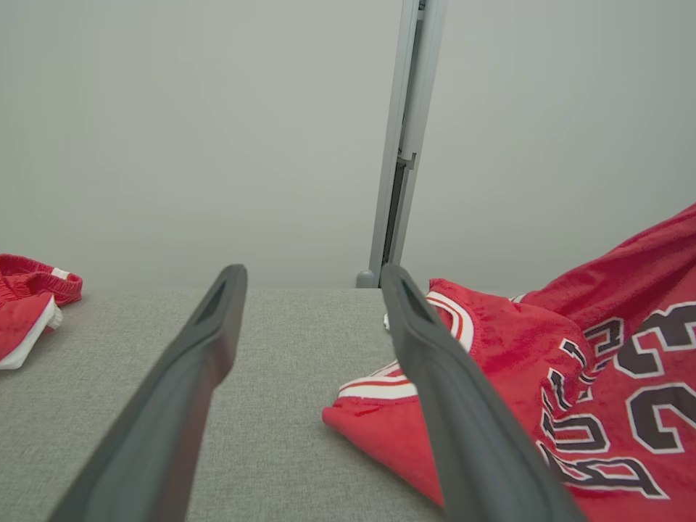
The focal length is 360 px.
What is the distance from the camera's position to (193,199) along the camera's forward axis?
2.191 feet

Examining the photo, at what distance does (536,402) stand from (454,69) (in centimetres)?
63.6

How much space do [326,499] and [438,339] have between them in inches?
7.29

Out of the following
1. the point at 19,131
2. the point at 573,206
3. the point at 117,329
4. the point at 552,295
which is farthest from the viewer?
the point at 573,206

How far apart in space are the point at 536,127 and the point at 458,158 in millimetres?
171

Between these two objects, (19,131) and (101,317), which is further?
(19,131)

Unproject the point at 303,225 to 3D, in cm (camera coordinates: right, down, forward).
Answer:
(-9.4, -7.4, 73.2)

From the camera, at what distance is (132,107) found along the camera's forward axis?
1.912 feet

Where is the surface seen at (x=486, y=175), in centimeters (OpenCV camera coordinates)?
(29.2, -18.3, 77.1)

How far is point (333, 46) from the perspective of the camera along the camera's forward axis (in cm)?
61.0

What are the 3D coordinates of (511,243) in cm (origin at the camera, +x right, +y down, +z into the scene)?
(37.8, -4.0, 85.0)

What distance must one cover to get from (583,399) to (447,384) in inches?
9.39

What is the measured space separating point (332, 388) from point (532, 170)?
0.704 metres

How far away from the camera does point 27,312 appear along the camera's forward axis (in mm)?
285

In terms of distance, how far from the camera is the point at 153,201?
2.144ft

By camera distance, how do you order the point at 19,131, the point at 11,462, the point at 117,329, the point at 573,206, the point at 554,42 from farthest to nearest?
the point at 573,206, the point at 554,42, the point at 19,131, the point at 117,329, the point at 11,462

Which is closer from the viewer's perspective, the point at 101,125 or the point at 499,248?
the point at 101,125

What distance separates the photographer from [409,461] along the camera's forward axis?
0.702 feet

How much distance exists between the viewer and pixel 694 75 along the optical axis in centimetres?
74.3

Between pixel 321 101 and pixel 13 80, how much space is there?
0.520m

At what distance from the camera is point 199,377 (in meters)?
0.068

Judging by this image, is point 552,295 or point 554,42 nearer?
point 552,295

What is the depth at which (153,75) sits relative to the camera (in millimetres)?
571
